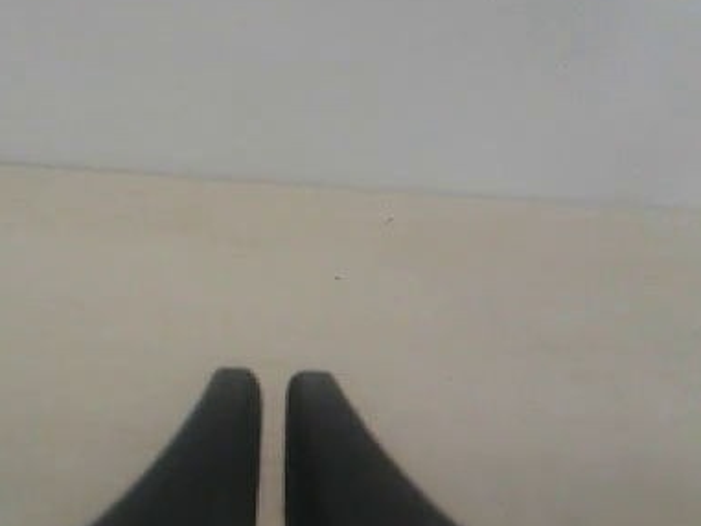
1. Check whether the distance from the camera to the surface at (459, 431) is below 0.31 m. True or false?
False.
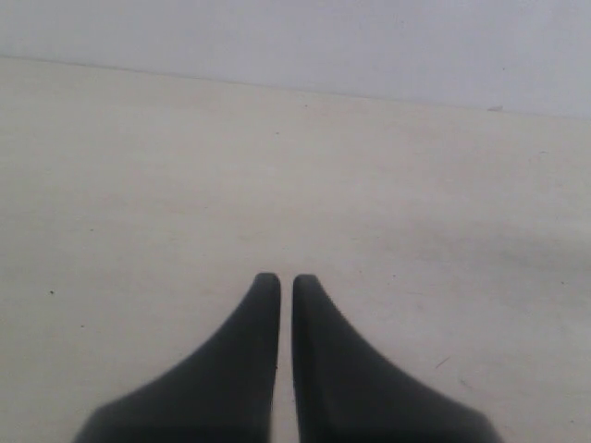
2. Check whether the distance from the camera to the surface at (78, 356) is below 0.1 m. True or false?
False.
